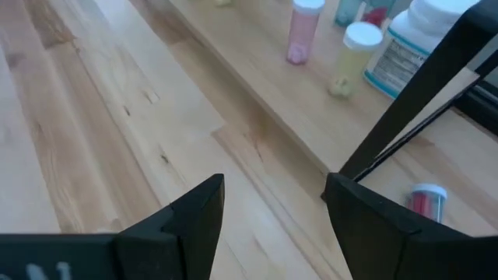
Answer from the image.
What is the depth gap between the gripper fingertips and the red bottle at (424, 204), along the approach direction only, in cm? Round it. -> Approx. 9 centimetres
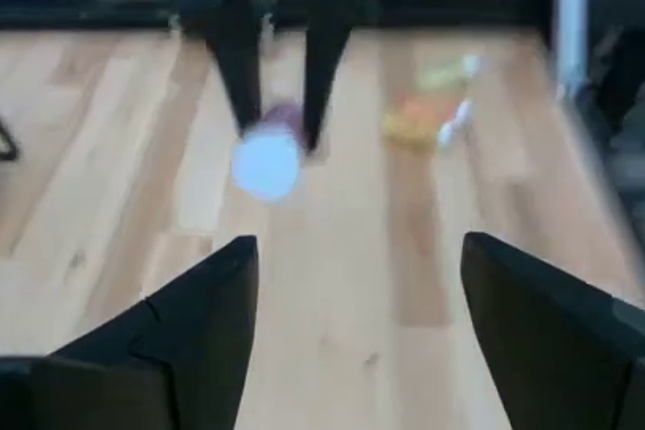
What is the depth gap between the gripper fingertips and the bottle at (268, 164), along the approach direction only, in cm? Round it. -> Approx. 9 centimetres
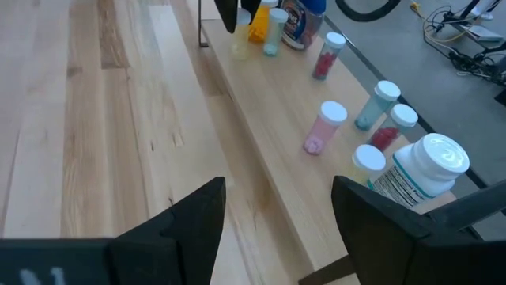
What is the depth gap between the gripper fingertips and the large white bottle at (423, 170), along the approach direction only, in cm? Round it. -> Approx. 9 centimetres
